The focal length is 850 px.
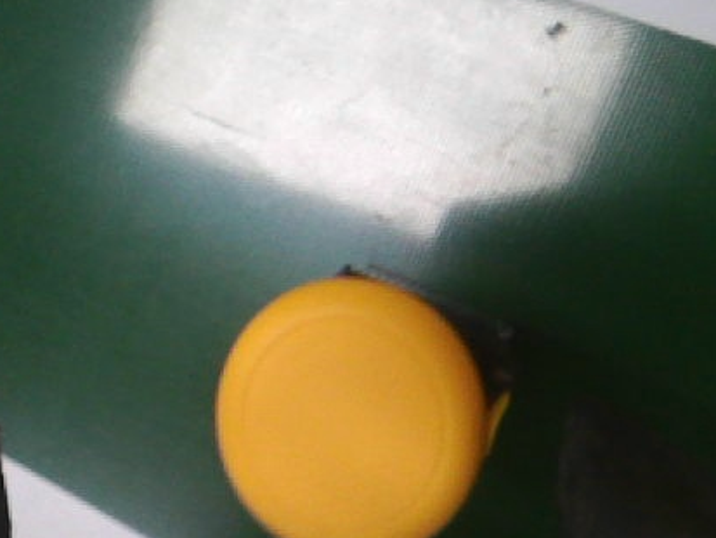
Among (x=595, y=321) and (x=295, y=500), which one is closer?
(x=295, y=500)

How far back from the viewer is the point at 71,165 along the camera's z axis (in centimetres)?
20.8

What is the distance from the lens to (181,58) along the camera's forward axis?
20.1cm

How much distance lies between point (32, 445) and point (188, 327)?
5.2cm

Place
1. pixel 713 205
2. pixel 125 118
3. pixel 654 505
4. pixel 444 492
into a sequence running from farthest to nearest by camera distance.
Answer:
pixel 125 118 → pixel 713 205 → pixel 444 492 → pixel 654 505

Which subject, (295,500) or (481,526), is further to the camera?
(481,526)

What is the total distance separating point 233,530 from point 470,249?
8.5cm

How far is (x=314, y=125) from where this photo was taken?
19.5 centimetres

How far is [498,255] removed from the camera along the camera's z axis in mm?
188

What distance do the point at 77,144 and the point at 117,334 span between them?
1.90 inches

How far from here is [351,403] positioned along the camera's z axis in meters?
0.120

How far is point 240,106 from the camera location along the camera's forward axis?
19.8 centimetres

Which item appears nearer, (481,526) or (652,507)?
(652,507)

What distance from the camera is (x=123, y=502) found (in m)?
0.205

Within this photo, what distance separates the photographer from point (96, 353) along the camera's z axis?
20.6 centimetres

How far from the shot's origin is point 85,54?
8.13 inches

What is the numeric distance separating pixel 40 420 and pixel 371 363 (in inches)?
4.87

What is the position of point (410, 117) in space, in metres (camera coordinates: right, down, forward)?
(0.011, -0.034, 0.191)

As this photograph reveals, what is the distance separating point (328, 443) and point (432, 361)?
0.018 metres

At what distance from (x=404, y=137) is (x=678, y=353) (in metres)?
0.072

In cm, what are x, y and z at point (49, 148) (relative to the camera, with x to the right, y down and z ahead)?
(-7.8, -3.0, 20.9)

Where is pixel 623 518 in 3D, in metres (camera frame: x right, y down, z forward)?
(0.030, 0.028, 0.103)

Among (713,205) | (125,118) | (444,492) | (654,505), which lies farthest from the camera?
(125,118)
